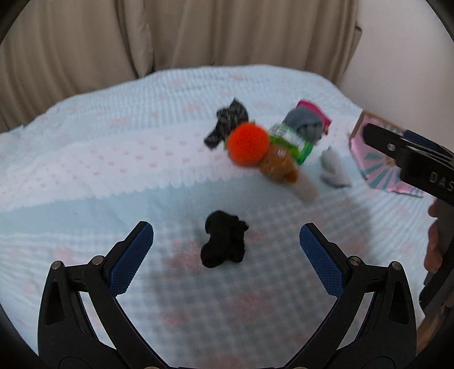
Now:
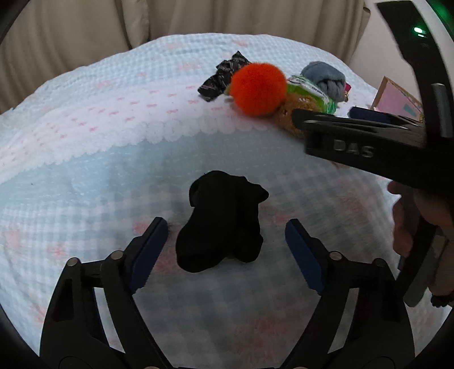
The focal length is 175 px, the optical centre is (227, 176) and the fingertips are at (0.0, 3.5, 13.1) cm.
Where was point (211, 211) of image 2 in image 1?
[218, 237]
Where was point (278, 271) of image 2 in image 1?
[255, 268]
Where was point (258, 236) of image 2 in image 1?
[243, 249]
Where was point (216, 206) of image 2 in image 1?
[220, 234]
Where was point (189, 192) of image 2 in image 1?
[205, 225]
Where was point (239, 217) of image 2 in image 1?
[233, 239]
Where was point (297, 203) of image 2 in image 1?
[270, 229]
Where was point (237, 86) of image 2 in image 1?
[232, 145]
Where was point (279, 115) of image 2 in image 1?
[263, 164]
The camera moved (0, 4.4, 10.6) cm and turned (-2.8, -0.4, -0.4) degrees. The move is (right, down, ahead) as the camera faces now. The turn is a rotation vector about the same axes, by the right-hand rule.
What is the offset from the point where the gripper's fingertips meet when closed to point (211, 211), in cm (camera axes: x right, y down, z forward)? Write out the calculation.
Match in image 1: (218, 237)
Lens distortion: too large to triangulate
Depth ~ 11.6 cm
Right of the camera = (x - centre x) * depth / focal length = (211 - 227) * 11.6 / 175 = -1.1 cm
Down from the camera = (y - centre y) * depth / focal length = (211 - 176) * 11.6 / 175 = 2.3 cm
Offset = (right, down, depth) - fingertips = (-1.1, 2.3, 11.6) - (0.0, 3.5, 13.1) = (-1.1, -1.2, -1.5) cm
Between the fingers? maybe
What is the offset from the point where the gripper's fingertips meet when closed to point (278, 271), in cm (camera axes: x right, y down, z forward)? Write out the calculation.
Match in image 1: (255, 268)
Lens distortion: too large to triangulate
Depth ~ 11.9 cm
Right of the camera ~ 4.0 cm
Down from the camera ~ 7.5 cm
Offset = (right, down, depth) - fingertips = (4.0, 7.5, 11.9) - (0.0, 3.5, 13.1) = (4.0, 4.0, -1.2) cm
Between the fingers? no
